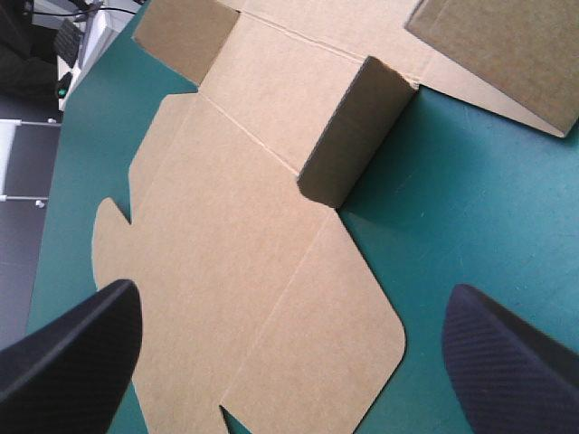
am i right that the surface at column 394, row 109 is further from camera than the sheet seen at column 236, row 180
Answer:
No.
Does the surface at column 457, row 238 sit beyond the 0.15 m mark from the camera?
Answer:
Yes.
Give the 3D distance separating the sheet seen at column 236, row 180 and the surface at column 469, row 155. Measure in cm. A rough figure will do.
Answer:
23 cm.
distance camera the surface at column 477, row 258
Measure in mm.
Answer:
238 mm.
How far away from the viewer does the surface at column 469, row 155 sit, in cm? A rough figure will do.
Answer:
26 cm.
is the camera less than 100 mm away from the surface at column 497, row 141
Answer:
No.
